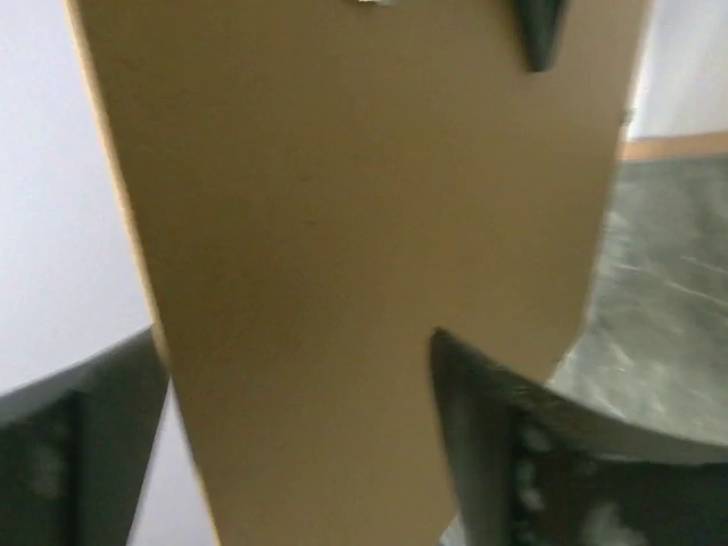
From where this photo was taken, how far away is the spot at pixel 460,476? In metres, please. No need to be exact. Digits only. 0.12
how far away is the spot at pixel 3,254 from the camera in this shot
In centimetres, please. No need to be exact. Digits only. 45
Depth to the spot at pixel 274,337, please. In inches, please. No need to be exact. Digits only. 5
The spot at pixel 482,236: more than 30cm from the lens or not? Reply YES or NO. NO
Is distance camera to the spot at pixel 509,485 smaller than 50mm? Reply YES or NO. NO
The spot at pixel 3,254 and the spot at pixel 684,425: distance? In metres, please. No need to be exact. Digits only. 0.62
